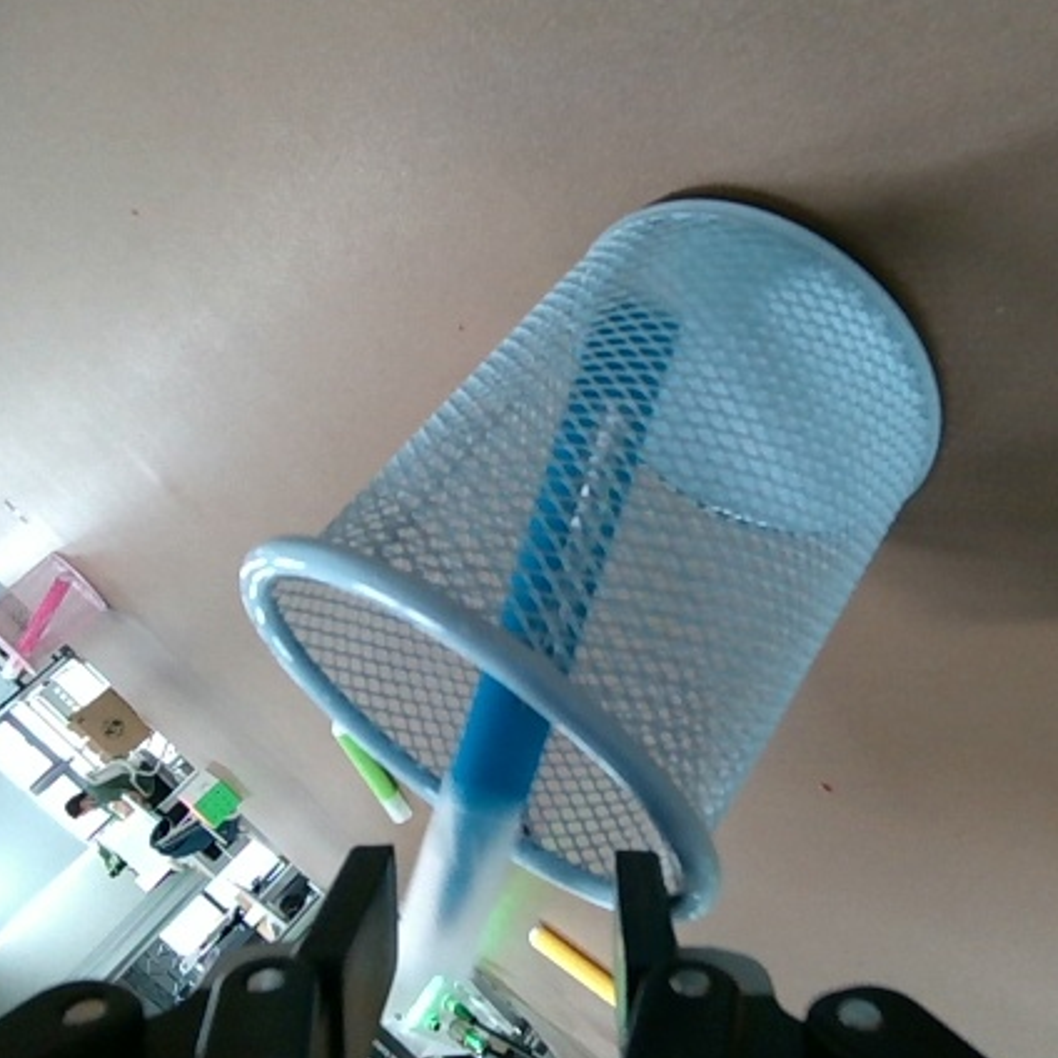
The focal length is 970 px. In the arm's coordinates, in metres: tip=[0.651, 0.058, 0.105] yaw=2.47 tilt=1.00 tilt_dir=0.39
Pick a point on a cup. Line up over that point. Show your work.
Cup: at (769, 527)
Going straight down, the gripper lands at: (520, 895)
Gap right in the picture ≈ 0.008 m
Gap up in the picture ≈ 0.054 m
Picture right, in the arm's axes = (cos(yaw), sin(yaw)) = (cos(2.47), sin(2.47)) = (-0.783, 0.622)
Picture up, in the arm's axes = (-sin(yaw), cos(yaw)) = (-0.622, -0.783)
Move = gap right × picture right + gap up × picture up = 0.008 × (-0.783, 0.622) + 0.054 × (-0.622, -0.783) = (-0.040, -0.037) m
Goal = tip + move = (0.651, 0.058) + (-0.040, -0.037) = (0.611, 0.021) m
Distance to move = √((-0.040)² + (-0.037)²) = 0.054 m
Lined up before moving (within 0.02 m)? 0.054 ≥ 0.02, so no
